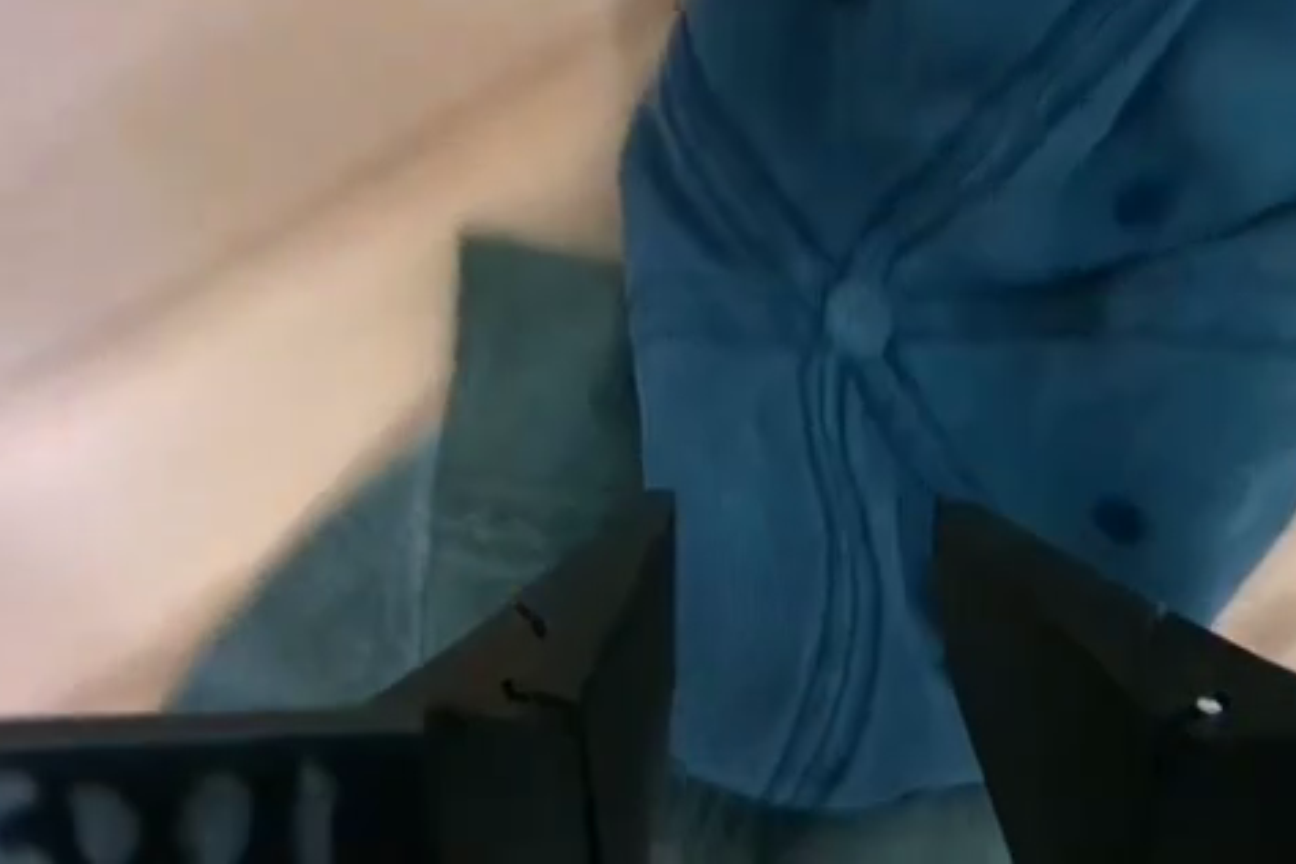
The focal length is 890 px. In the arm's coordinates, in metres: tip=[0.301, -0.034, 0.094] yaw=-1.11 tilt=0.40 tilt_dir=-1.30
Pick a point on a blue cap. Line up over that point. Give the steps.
Blue cap: pixel (1004, 236)
Going straight down, the gripper lands at: (659, 351)
Gap right in the image ~ 0.055 m
Gap up in the image ~ 0.023 m
Image right, in the arm's axes = (cos(yaw), sin(yaw)) = (cos(-1.11), sin(-1.11)) = (0.445, -0.896)
Image up, in the arm's axes = (-sin(yaw), cos(yaw)) = (0.896, 0.445)
Move = gap right * image right + gap up * image up = 0.055 * (0.445, -0.896) + 0.023 * (0.896, 0.445) = (0.045, -0.039) m
New position = tip + move = (0.301, -0.034) + (0.045, -0.039) = (0.346, -0.073) m
Length of the move = sqrt(0.045**2 + (-0.039)**2) = 0.060 m
Lined up before moving (within 0.02 m)? 0.060 >= 0.02, so no
